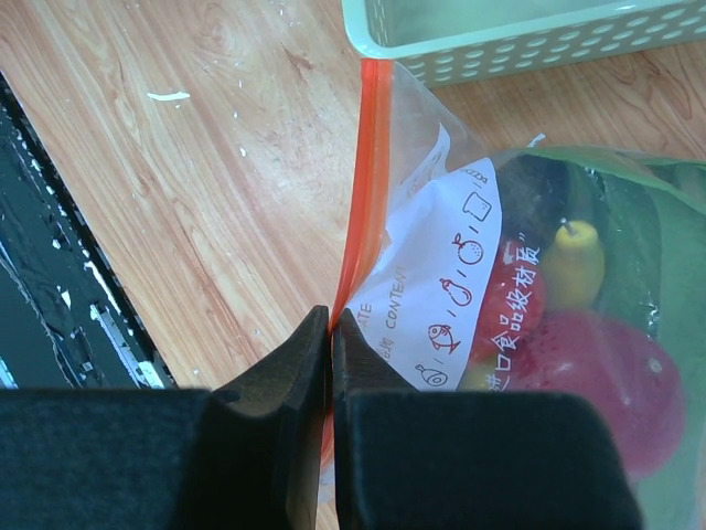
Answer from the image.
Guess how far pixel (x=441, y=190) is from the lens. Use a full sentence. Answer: The z-distance from the camera to pixel (x=441, y=190) is 16 centimetres.
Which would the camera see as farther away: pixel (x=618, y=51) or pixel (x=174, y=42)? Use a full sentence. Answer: Comparing pixel (x=174, y=42) and pixel (x=618, y=51), the more distant object is pixel (x=174, y=42).
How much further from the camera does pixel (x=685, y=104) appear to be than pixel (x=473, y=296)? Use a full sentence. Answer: Subtracting the depth of pixel (x=473, y=296) from that of pixel (x=685, y=104) gives 9 centimetres.
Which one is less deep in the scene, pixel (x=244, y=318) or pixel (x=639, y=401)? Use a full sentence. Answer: Looking at pixel (x=244, y=318) and pixel (x=639, y=401), the camera sits closer to pixel (x=639, y=401).
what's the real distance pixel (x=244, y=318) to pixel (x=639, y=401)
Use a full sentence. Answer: Going straight from pixel (x=244, y=318) to pixel (x=639, y=401) covers 24 centimetres.
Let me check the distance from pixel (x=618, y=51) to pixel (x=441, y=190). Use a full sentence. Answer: The actual distance between pixel (x=618, y=51) and pixel (x=441, y=190) is close to 15 centimetres.
